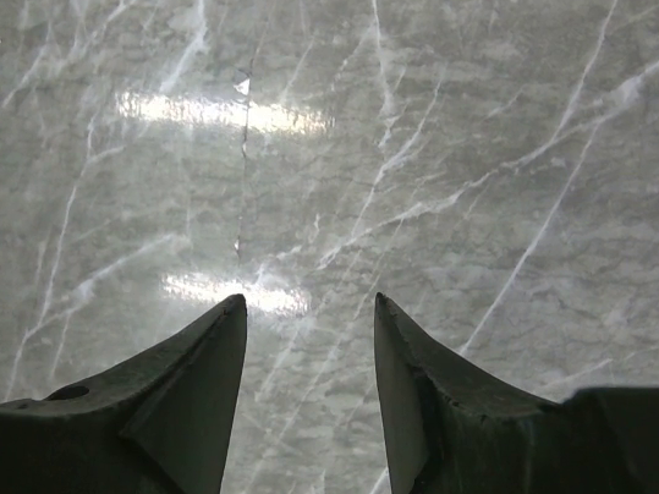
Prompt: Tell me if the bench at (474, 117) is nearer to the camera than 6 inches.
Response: no

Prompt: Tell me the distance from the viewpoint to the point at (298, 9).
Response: approximately 11.7 inches

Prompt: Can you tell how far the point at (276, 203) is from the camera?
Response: approximately 12.6 inches

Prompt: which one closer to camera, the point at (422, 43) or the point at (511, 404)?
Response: the point at (511, 404)

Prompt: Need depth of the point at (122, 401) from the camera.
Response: approximately 2.8 inches

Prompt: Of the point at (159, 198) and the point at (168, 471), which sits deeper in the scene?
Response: the point at (159, 198)

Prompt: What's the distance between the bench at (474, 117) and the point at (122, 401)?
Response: approximately 10.8 inches

